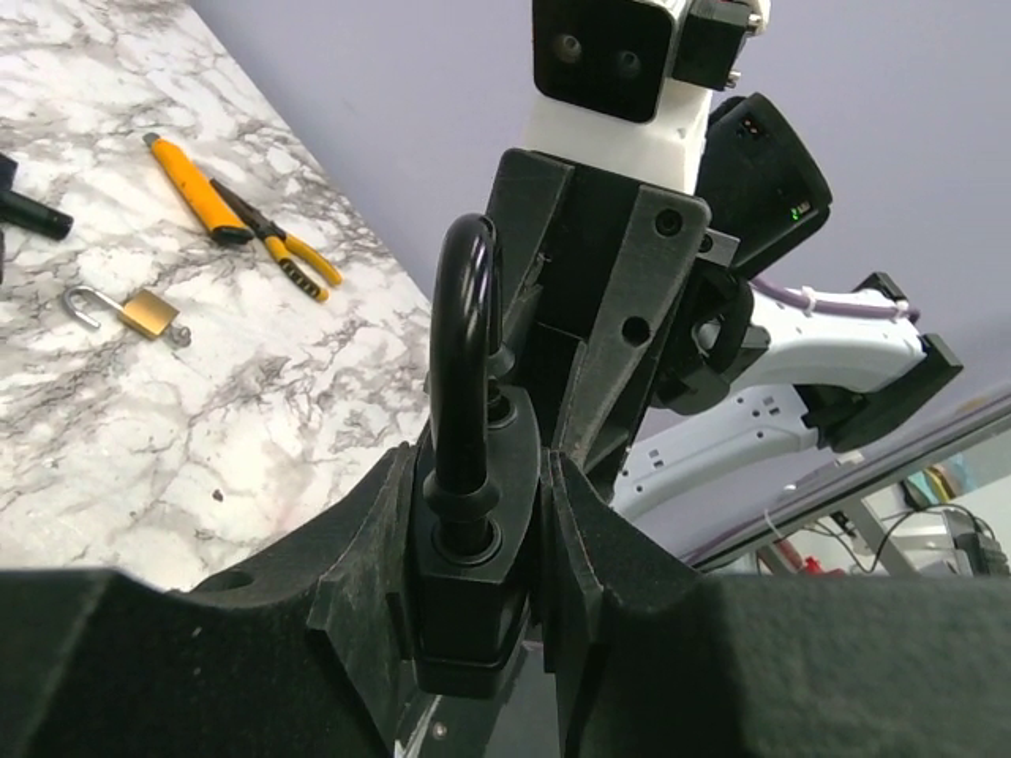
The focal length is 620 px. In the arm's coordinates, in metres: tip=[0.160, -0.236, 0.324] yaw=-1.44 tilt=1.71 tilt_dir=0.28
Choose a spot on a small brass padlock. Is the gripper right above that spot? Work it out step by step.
Small brass padlock: at (146, 311)
Where the gripper would land: below the picture
Gap right in the picture ≈ -0.090 m
Gap up in the picture ≈ 0.301 m
Picture right, in the arm's axes = (cos(yaw), sin(yaw)) = (cos(-1.44), sin(-1.44)) = (0.130, -0.991)
Picture up, in the arm's axes = (-sin(yaw), cos(yaw)) = (0.991, 0.130)
Move = gap right × picture right + gap up × picture up = -0.090 × (0.130, -0.991) + 0.301 × (0.991, 0.130) = (0.287, 0.128) m
Target = tip + move = (0.160, -0.236) + (0.287, 0.128) = (0.447, -0.108) m
Distance to move = √(0.287² + 0.128²) = 0.314 m
Lined up (within 0.02 m)? 0.314 ≥ 0.02, so no
